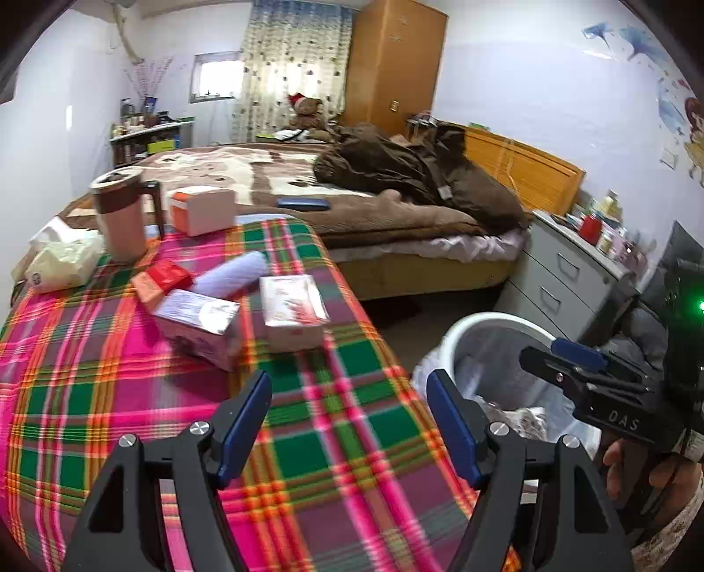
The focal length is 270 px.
the depth at the surface at (380,142)? Use a full sentence.
The depth at the surface at (380,142) is 813 millimetres.
Quick one: the surface at (327,268) nearer the lens than the surface at (445,317)? True or false?
True
is the surface at (235,508) further away than 200 millimetres from cam
True or false?
False
Distance, the surface at (445,317) to the surface at (405,362)? Use a full sentence.
As the crow flies, the surface at (445,317) to the surface at (405,362) is 342 millimetres.
What depth does the camera see the surface at (221,262) at? Use a full sentence.
From where the picture was taken, the surface at (221,262) is about 334 millimetres away.
How far apart are the surface at (380,142) and the surface at (327,268) in real space, point to point? Use a full sentence.
In the real scene, the surface at (380,142) and the surface at (327,268) are separated by 702 millimetres, point to point.
What distance separates the surface at (372,486) from the surface at (235,508)? Use a full sentence.
The actual distance between the surface at (372,486) and the surface at (235,508) is close to 94 millimetres.
